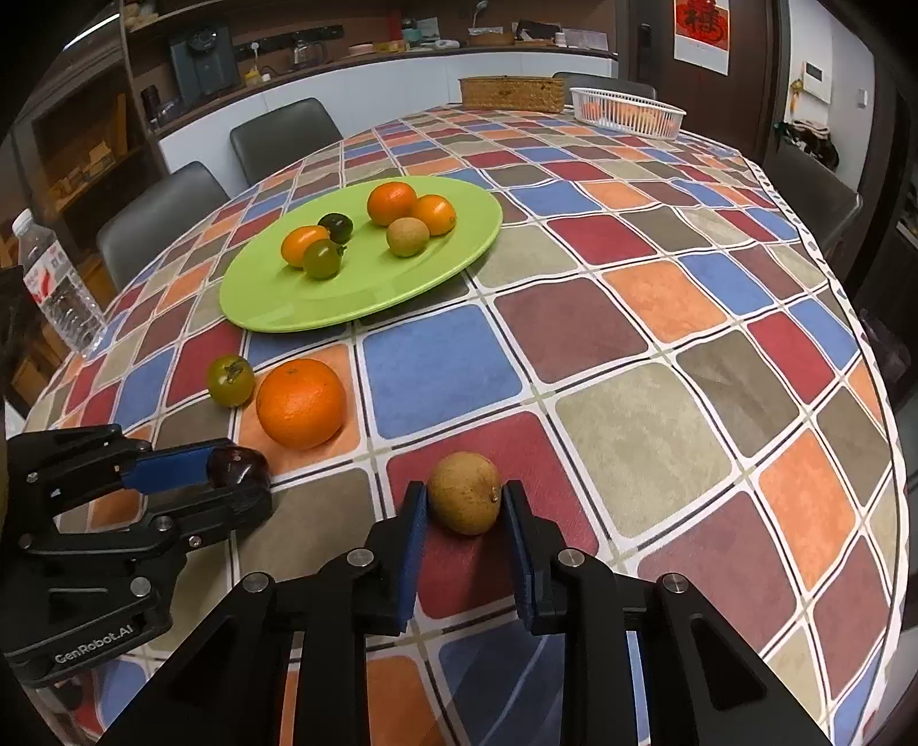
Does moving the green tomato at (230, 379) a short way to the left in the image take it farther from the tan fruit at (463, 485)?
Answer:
Yes.
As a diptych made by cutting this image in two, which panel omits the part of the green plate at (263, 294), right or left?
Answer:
Right.
